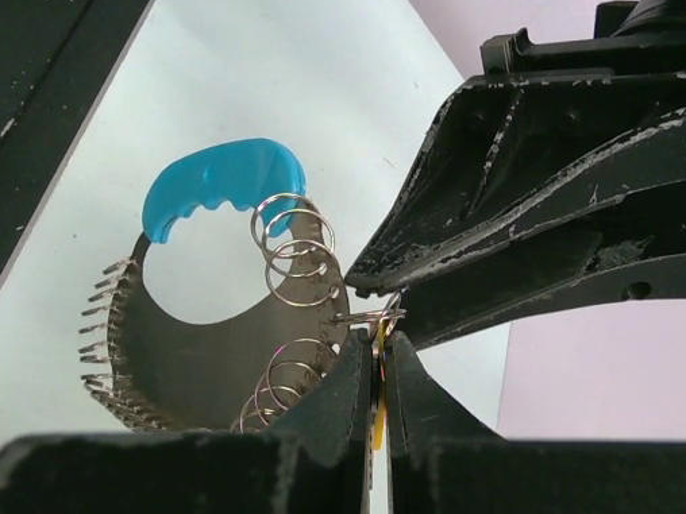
Q1. what is distance between the point at (x=372, y=289) and the point at (x=264, y=92)
A. 41.8 centimeters B. 64.4 centimeters C. 152.5 centimeters D. 99.1 centimeters
A1. A. 41.8 centimeters

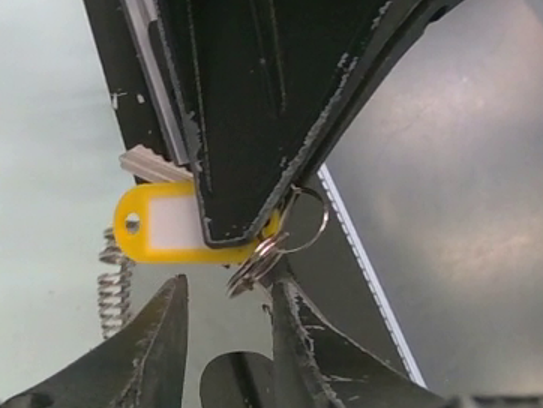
Q2. what is distance between the point at (x=153, y=138) and the point at (x=54, y=336)
A. 30.5 centimeters B. 12.6 centimeters C. 19.6 centimeters D. 8.1 centimeters
A2. C. 19.6 centimeters

